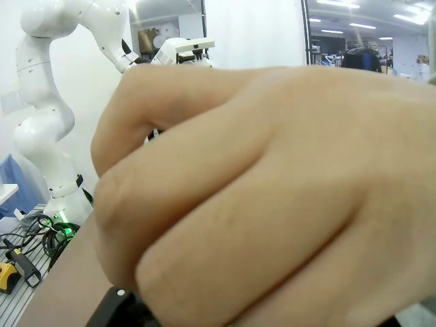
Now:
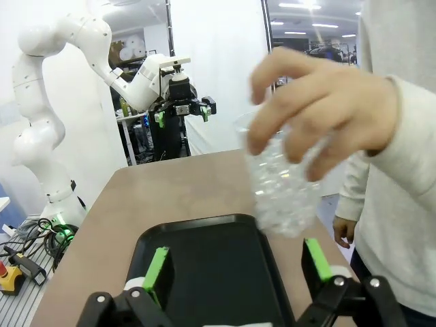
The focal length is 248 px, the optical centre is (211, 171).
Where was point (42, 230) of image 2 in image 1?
[42, 227]
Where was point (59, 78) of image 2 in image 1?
[82, 62]
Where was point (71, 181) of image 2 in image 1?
[78, 176]
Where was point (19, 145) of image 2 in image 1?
[18, 134]
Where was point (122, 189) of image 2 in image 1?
hidden
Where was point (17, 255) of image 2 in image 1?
[14, 250]
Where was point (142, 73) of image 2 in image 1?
[158, 59]
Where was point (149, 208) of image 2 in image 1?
hidden
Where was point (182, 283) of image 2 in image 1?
out of view
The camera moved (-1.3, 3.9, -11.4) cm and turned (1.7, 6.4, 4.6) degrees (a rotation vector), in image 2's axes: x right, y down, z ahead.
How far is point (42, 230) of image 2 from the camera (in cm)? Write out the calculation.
Same point in image 1: (42, 227)
Lens distortion: too large to triangulate
Depth by eye ≈ 70.7 cm
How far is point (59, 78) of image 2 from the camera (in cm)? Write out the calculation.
Same point in image 1: (82, 62)
Lens distortion: too large to triangulate
Depth by eye ≈ 149.6 cm
